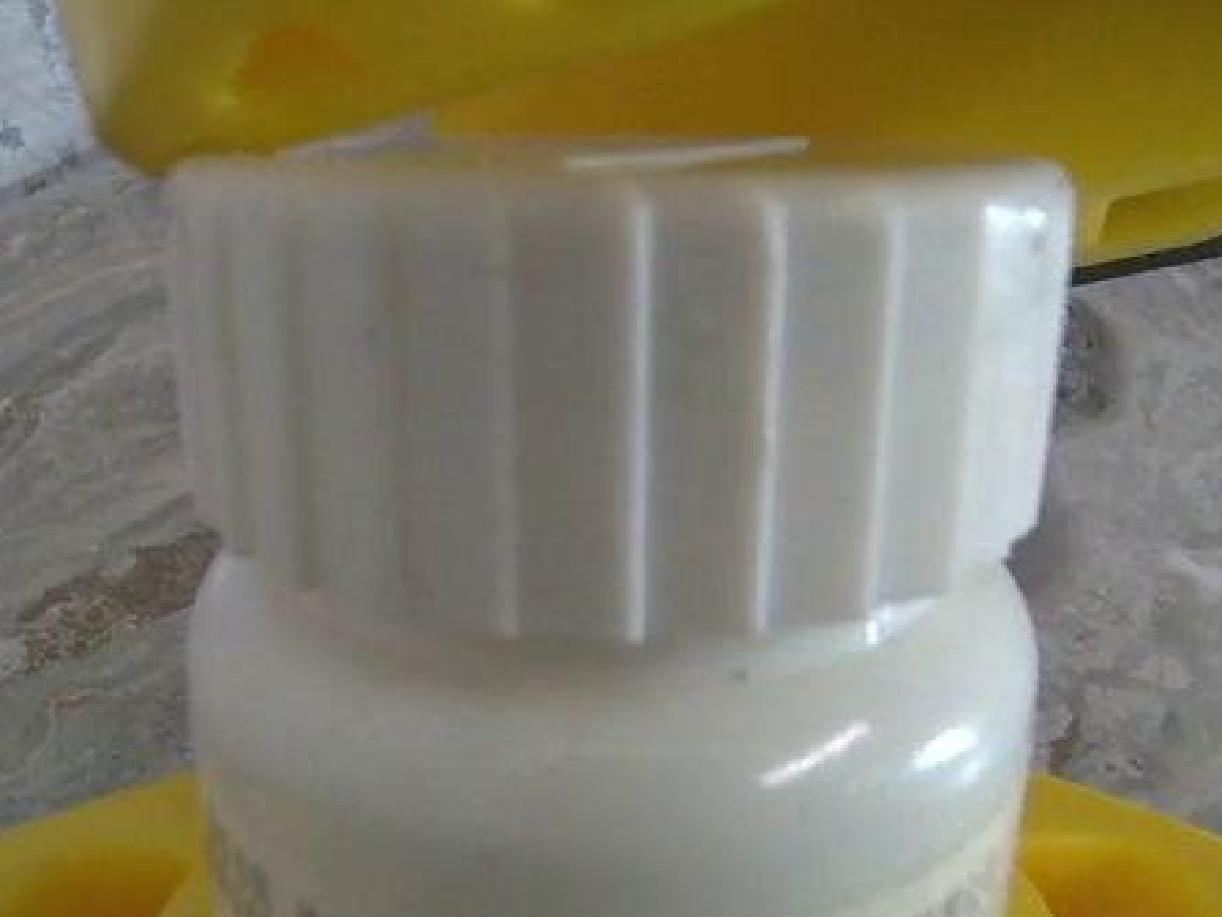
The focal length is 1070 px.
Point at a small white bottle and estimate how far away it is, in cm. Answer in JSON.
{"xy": [615, 465], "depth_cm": 4.1}
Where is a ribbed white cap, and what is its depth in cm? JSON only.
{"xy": [598, 391], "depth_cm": 4.0}
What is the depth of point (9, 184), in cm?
45.8
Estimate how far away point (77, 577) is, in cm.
28.9
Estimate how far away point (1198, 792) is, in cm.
25.7
